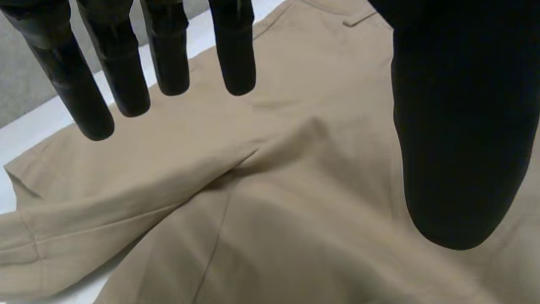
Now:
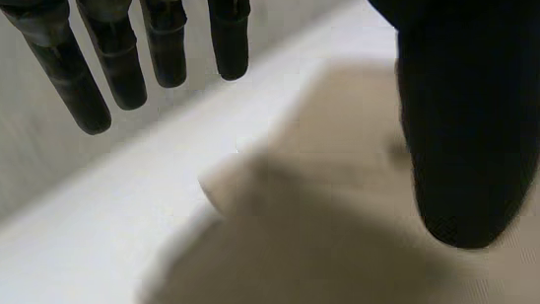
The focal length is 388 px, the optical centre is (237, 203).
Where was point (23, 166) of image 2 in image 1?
out of view
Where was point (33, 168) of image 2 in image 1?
[2, 109]
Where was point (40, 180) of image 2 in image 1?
[8, 120]
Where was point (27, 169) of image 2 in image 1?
out of view
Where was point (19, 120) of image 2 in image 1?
out of view
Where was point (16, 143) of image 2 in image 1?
out of view
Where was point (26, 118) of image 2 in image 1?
out of view
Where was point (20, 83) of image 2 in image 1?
out of view
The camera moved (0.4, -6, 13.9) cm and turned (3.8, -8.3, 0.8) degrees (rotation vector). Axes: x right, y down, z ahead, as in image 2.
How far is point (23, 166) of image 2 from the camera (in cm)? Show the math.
In image 1: out of view, so can't triangulate
Estimated depth ≈ 60.4 cm
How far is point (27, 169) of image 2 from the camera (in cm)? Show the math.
In image 1: out of view, so can't triangulate
Estimated depth ≈ 60.8 cm
